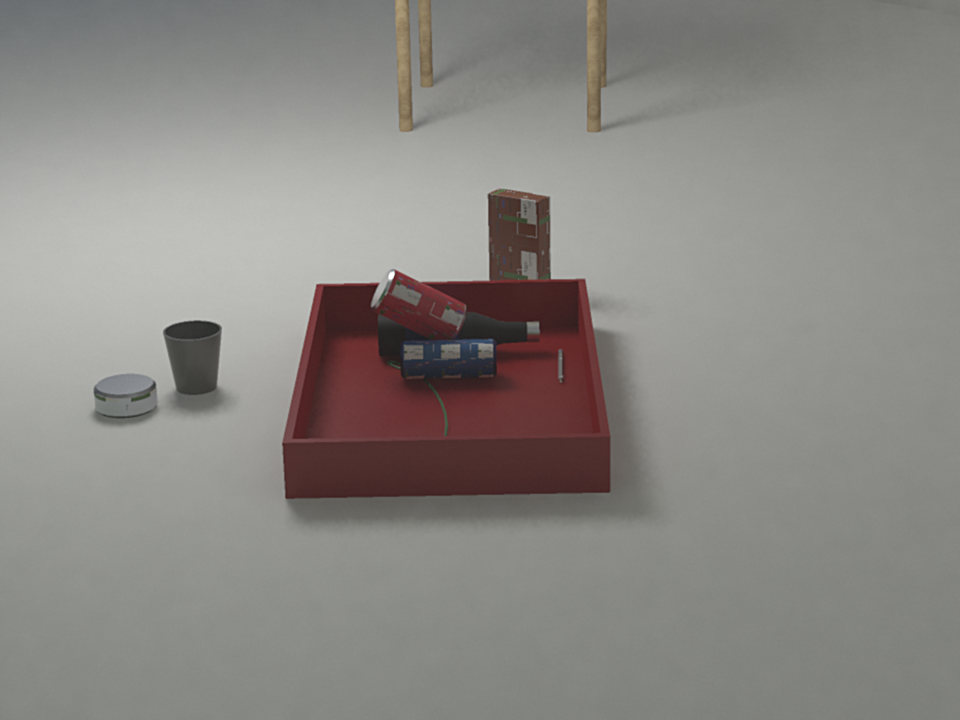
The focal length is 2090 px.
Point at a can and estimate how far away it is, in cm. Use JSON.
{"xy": [418, 306], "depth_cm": 290.5}
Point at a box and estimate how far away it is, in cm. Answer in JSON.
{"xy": [519, 235], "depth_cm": 321.5}
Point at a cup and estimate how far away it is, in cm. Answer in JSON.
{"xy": [194, 355], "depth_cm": 286.7}
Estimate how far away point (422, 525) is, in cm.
249.0
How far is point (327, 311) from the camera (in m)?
3.11
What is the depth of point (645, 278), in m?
3.33
